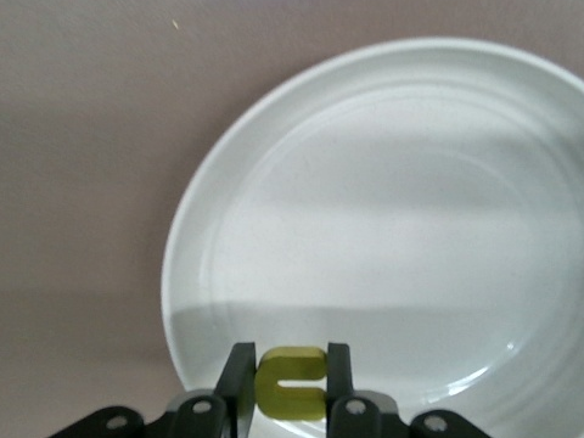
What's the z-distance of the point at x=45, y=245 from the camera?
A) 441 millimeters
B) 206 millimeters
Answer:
B) 206 millimeters
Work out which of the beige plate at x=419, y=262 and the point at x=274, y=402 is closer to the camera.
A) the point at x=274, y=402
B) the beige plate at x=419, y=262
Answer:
A) the point at x=274, y=402
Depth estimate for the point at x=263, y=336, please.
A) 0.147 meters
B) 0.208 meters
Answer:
B) 0.208 meters
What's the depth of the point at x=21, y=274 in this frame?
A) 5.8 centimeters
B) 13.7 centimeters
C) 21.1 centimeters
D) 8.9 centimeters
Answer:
C) 21.1 centimeters
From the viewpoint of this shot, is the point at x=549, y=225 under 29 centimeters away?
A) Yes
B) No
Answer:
A) Yes
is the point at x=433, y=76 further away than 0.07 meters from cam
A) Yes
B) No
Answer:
A) Yes
